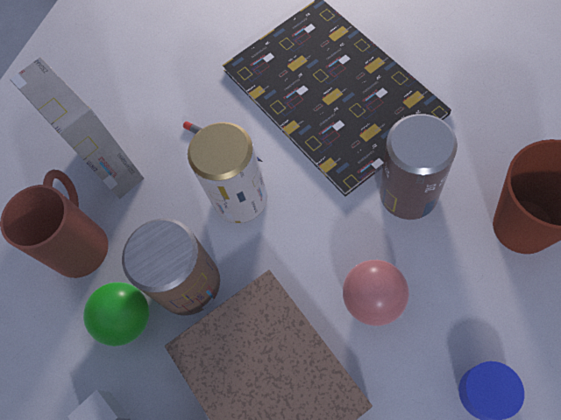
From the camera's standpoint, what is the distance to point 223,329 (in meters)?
0.55

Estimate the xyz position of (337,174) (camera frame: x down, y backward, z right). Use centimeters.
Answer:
(-4.1, -63.5, 6.6)

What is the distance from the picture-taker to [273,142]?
0.68 metres

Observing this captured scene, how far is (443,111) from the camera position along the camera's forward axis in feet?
2.14

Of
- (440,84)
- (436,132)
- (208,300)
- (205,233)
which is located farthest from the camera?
(440,84)

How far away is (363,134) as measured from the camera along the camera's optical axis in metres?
0.65

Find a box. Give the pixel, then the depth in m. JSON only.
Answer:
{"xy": [264, 361], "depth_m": 0.534}

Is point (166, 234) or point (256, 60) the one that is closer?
point (166, 234)

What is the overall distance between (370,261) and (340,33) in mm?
328

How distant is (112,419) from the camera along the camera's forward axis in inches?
20.89

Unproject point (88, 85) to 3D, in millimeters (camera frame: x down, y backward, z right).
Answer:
(-170, -741, -262)

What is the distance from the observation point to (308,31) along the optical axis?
0.72 meters

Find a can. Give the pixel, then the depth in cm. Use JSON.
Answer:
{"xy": [228, 171], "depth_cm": 52.6}

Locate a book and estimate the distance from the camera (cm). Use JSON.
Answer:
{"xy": [330, 92], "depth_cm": 68.0}

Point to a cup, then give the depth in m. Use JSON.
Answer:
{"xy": [535, 196], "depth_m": 0.593}

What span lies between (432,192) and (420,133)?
0.07 metres

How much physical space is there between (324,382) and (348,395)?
0.03m

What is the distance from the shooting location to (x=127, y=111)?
0.72m

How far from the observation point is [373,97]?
670mm

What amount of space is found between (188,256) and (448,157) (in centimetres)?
25.9
